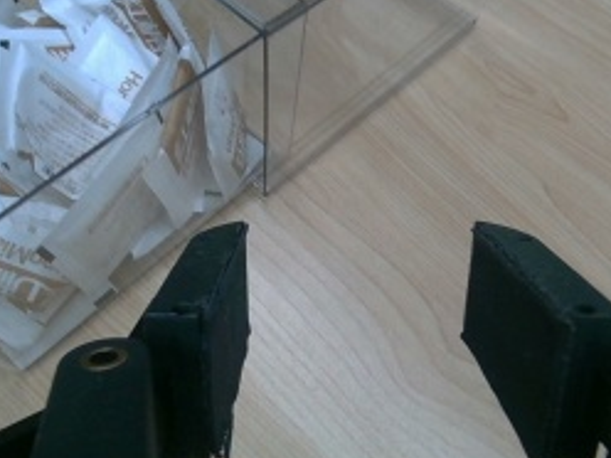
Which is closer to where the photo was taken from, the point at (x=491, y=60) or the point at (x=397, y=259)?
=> point at (x=397, y=259)
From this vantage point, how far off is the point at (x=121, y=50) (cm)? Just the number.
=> 22.9
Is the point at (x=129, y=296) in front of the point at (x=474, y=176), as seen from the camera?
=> yep
